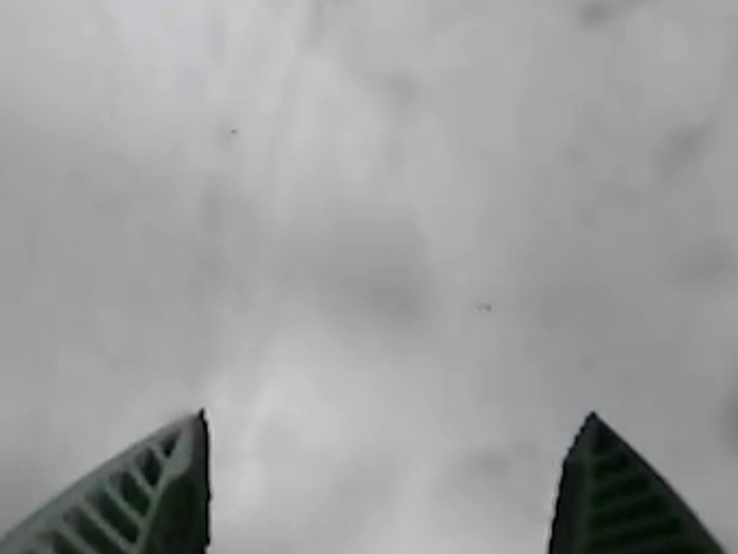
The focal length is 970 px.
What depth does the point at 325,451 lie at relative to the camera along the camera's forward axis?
6.30 inches

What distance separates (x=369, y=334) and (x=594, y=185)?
0.042m

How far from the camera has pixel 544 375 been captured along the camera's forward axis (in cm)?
15.7

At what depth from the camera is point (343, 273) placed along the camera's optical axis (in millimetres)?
157

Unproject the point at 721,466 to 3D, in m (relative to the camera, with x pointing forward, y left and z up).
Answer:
(0.157, -0.054, -0.029)

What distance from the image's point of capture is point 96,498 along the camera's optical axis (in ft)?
0.350

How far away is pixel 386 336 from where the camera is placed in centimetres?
15.8

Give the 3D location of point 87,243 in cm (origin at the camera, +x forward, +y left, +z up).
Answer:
(15.9, 4.7, 0.6)

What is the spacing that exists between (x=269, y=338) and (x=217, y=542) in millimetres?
36

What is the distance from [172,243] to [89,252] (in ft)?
0.047

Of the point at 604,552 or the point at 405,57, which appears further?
the point at 405,57

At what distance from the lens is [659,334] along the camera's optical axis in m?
0.156

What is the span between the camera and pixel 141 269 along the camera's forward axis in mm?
159

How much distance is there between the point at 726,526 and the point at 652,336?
0.032m

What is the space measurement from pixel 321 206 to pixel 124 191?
3.3 centimetres

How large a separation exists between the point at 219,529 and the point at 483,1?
95 mm

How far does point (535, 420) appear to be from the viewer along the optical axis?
158 millimetres

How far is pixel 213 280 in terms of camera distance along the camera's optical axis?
0.520 feet

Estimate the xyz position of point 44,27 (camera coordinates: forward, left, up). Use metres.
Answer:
(0.156, 0.053, 0.041)

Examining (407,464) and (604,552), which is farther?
(407,464)
